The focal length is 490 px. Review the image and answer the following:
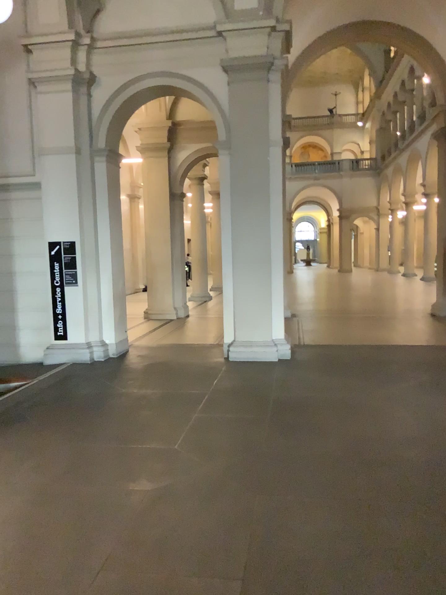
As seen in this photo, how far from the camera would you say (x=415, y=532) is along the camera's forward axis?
8.91ft

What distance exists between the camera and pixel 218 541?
2.66 meters

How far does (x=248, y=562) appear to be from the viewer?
249 centimetres

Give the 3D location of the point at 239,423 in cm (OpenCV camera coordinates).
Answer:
(16, 120, 448)

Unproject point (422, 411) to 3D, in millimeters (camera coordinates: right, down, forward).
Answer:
(1885, 1130, 4613)

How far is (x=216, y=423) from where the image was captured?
177 inches

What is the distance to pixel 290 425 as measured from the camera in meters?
4.38

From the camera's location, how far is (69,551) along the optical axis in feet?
8.56

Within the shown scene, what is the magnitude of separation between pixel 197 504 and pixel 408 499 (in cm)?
131

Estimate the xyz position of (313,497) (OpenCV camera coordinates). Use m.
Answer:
(0.58, 1.30, 3.10)

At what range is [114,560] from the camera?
8.31 feet

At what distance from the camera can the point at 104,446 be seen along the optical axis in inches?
158

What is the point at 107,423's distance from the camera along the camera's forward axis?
4566mm

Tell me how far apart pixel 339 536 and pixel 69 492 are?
1738 millimetres
